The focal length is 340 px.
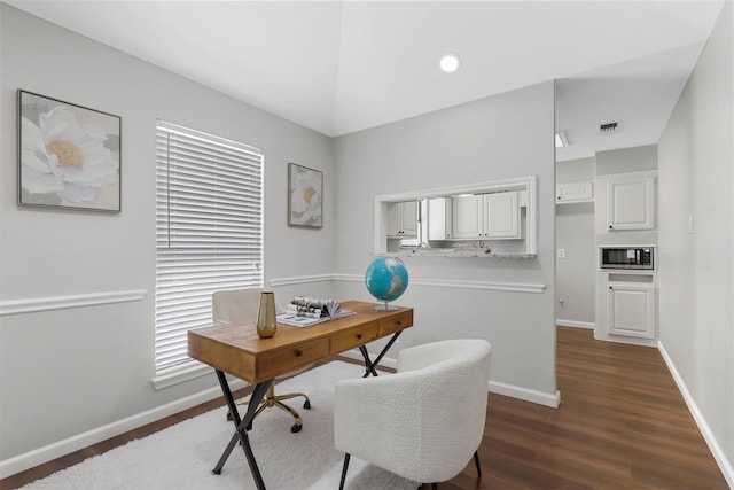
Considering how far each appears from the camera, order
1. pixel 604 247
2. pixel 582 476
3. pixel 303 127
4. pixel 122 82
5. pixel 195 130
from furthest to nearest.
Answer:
pixel 604 247, pixel 303 127, pixel 195 130, pixel 122 82, pixel 582 476

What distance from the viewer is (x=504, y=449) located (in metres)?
2.12

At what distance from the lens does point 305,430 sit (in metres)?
2.29

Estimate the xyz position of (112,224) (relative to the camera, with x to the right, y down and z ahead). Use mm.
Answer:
(-1701, -138, 2293)

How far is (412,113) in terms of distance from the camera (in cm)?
346

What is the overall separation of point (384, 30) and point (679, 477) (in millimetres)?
3498

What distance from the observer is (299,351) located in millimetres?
1657

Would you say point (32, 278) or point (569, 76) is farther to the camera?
point (569, 76)

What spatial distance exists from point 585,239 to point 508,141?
10.7 feet

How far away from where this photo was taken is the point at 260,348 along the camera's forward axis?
60.1 inches

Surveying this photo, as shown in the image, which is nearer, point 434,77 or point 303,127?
point 434,77

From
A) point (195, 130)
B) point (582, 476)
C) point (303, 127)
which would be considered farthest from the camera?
point (303, 127)

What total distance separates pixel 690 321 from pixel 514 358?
134cm

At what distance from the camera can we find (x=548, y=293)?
108 inches

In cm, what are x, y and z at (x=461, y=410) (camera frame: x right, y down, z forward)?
(39, 69, 142)

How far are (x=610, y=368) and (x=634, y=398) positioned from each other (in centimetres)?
76

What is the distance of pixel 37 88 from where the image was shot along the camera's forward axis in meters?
1.98

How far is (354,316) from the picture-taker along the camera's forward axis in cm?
225

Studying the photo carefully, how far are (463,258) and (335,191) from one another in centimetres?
179

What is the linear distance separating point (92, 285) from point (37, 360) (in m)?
0.49

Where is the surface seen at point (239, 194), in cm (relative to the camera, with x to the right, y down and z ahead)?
(-117, -46, 314)

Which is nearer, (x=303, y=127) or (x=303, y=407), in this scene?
(x=303, y=407)

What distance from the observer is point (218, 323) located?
241cm
